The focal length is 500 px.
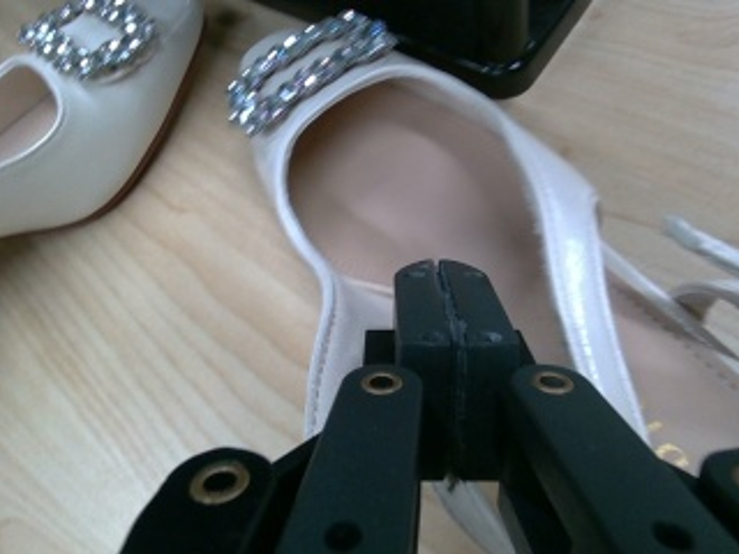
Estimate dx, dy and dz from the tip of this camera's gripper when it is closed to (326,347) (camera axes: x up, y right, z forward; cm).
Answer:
(-1.7, -2.9, 5.7)

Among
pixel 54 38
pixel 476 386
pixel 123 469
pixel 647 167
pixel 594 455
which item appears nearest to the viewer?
pixel 594 455

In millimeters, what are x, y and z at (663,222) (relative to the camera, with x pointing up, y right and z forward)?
(17, 90, 148)

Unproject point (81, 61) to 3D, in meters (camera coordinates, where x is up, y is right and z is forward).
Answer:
(0.081, -0.108, 0.193)

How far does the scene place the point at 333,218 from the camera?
0.599 ft

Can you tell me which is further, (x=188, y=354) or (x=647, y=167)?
(x=188, y=354)

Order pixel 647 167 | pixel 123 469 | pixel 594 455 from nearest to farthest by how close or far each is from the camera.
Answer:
pixel 594 455
pixel 647 167
pixel 123 469

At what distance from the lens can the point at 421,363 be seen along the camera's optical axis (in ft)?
0.258

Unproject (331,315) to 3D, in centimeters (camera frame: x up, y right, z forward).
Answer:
(-1.3, -1.3, 17.1)

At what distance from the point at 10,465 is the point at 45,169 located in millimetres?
112

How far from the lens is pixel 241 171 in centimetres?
21.1

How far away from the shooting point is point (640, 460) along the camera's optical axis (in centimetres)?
5.5

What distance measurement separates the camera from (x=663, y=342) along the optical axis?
13.3cm

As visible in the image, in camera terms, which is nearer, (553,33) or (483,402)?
(483,402)

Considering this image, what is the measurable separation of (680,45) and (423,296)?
0.505 feet

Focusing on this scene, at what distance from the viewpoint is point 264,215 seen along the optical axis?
7.88 inches

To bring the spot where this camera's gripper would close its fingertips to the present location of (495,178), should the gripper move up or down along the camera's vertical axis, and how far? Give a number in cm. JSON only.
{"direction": "up", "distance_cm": 3.8}

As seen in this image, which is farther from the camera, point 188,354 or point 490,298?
point 188,354

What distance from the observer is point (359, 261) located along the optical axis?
0.176 metres

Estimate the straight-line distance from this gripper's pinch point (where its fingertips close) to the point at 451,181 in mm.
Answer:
68

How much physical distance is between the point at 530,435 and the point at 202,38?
229 millimetres

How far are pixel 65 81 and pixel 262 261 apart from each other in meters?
0.099

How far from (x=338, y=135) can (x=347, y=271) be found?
0.166ft

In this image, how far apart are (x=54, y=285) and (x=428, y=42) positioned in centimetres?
18.5

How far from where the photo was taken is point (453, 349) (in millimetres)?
79

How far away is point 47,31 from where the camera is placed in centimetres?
20.7

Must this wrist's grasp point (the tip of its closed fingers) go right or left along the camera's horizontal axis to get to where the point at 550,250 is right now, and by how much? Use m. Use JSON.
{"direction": "right", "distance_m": 0.024}
